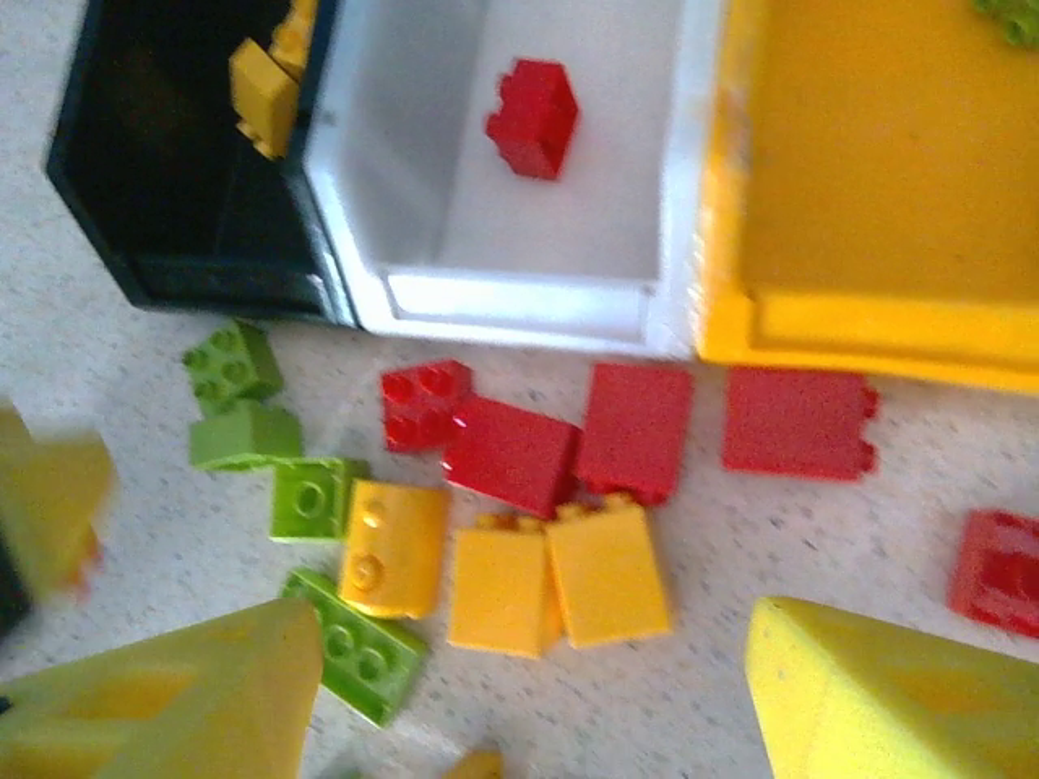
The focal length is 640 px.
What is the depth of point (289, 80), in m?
0.267
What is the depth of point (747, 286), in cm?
18.0
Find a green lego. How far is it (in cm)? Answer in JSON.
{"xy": [232, 365], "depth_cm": 26.8}
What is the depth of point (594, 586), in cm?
19.7
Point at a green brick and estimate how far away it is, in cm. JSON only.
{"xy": [312, 487], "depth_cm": 24.8}
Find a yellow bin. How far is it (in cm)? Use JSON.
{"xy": [870, 210], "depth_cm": 21.5}
